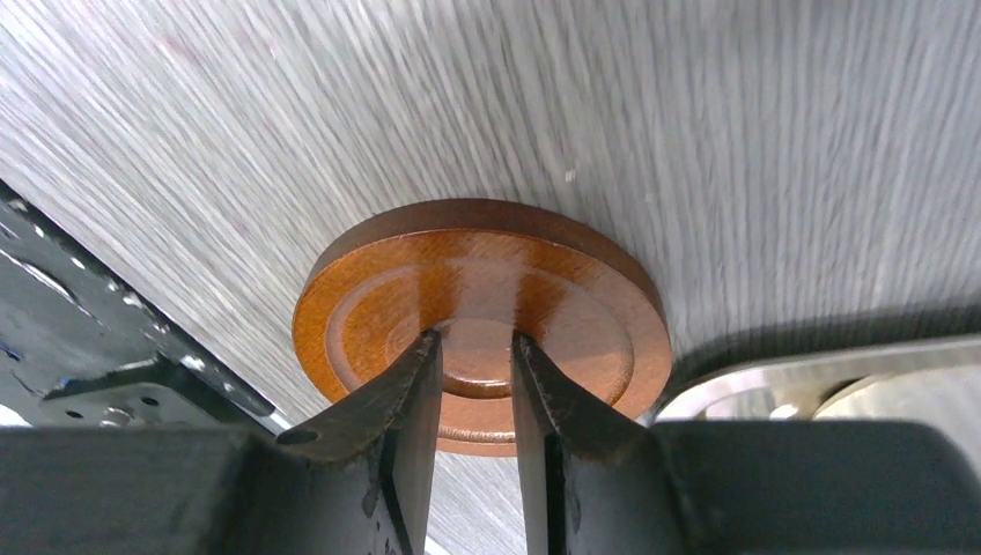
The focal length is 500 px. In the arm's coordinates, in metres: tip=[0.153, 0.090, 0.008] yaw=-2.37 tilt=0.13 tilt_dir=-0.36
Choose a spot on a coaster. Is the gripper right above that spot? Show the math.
Coaster: pixel (479, 319)
Going straight down, the gripper lands at: (474, 344)
Gap right in the image ≈ 0.001 m
Gap up in the image ≈ 0.014 m
Image right, in the arm's axes = (cos(yaw), sin(yaw)) = (cos(-2.37), sin(-2.37)) = (-0.717, -0.697)
Image up, in the arm's axes = (-sin(yaw), cos(yaw)) = (0.697, -0.717)
Move = gap right × image right + gap up × image up = 0.001 × (-0.717, -0.697) + 0.014 × (0.697, -0.717) = (0.009, -0.011) m
New position = tip + move = (0.153, 0.090) + (0.009, -0.011) = (0.162, 0.079) m
Length of the move = √(0.009² + (-0.011)²) = 0.014 m
Lined up (within 0.02 m)? 0.014 < 0.02, so yes
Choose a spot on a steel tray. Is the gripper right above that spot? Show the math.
Steel tray: pixel (787, 382)
Going straight down, the gripper lands at: (474, 344)
Gap right in the image ≈ 0.091 m
Gap up in the image ≈ -0.003 m
Image right, in the arm's axes = (cos(yaw), sin(yaw)) = (cos(-2.37), sin(-2.37)) = (-0.717, -0.697)
Image up, in the arm's axes = (-sin(yaw), cos(yaw)) = (0.697, -0.717)
Move = gap right × image right + gap up × image up = 0.091 × (-0.717, -0.697) + (-0.003) × (0.697, -0.717) = (-0.067, -0.061) m
New position = tip + move = (0.153, 0.090) + (-0.067, -0.061) = (0.086, 0.029) m
Length of the move = √((-0.067)² + (-0.061)²) = 0.091 m
Lined up (within 0.02 m)? 0.091 ≥ 0.02, so no
